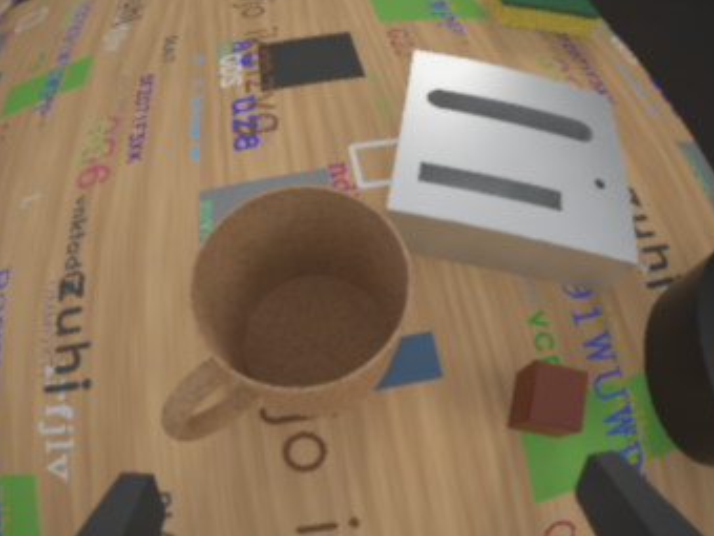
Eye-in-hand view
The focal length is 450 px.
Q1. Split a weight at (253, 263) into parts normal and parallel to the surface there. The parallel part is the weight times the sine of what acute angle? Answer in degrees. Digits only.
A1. 89

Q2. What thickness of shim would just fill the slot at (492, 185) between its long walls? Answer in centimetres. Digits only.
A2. 1.2

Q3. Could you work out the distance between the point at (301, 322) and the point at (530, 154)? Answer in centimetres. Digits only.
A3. 14.1

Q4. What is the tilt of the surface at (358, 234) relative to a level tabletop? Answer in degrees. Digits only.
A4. 89

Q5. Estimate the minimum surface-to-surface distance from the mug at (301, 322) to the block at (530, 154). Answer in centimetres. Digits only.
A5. 2.4

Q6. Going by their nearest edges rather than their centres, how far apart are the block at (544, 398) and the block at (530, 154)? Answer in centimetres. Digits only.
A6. 5.2

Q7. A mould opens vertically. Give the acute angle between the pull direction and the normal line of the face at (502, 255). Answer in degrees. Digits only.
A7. 90

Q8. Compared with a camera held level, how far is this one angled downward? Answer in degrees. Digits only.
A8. 64

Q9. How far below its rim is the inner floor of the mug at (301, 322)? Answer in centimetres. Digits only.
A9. 6.8

